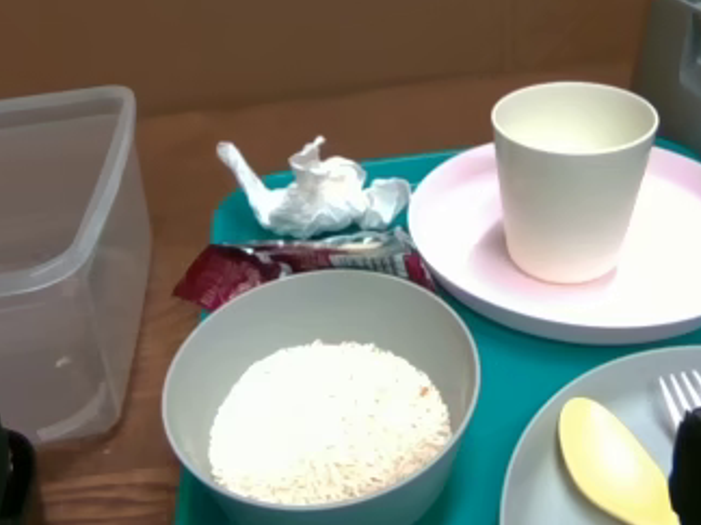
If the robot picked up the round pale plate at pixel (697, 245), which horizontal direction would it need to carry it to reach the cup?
Left

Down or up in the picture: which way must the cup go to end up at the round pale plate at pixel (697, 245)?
Down

